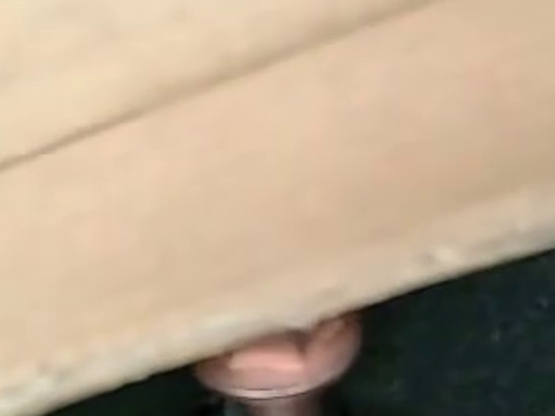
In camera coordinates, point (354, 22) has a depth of 95 mm.
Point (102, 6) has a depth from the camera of 97 mm.
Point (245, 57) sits 98 mm from the camera.
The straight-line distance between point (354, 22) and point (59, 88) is 33 mm.
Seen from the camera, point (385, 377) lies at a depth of 117 mm.
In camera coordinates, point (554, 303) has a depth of 108 mm.
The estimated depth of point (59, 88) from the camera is 102 mm.
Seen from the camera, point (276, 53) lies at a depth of 98 mm.
